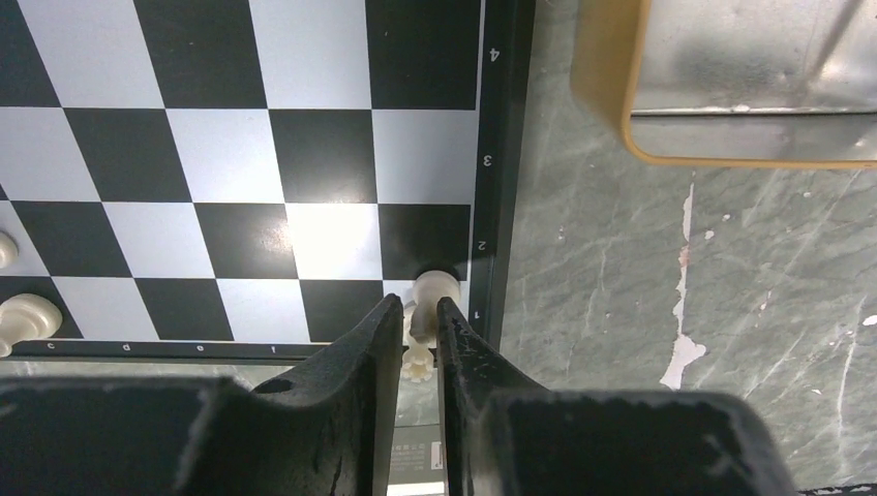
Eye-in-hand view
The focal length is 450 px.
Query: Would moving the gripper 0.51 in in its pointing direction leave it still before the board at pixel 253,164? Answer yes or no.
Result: yes
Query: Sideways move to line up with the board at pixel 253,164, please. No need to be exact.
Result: 5 cm left
